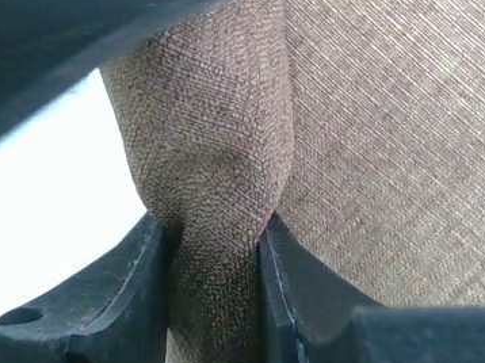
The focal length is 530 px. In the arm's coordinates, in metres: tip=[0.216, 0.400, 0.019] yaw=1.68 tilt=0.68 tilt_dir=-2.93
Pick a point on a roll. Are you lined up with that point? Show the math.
Roll: at (207, 130)
Going straight down, the gripper lands at: (215, 216)
Offset right in the picture ≈ 0.002 m
Offset up in the picture ≈ 0.028 m
Picture right, in the arm's axes = (cos(yaw), sin(yaw)) = (cos(1.68), sin(1.68)) = (-0.109, 0.994)
Picture up, in the arm's axes = (-sin(yaw), cos(yaw)) = (-0.994, -0.109)
Move = offset right × picture right + offset up × picture up = 0.002 × (-0.109, 0.994) + 0.028 × (-0.994, -0.109) = (-0.028, -0.001) m
New position = tip + move = (0.216, 0.400) + (-0.028, -0.001) = (0.188, 0.399) m
Length of the move = √((-0.028)² + (-0.001)²) = 0.028 m
Lined up (within 0.02 m)? 0.028 ≥ 0.02, so no
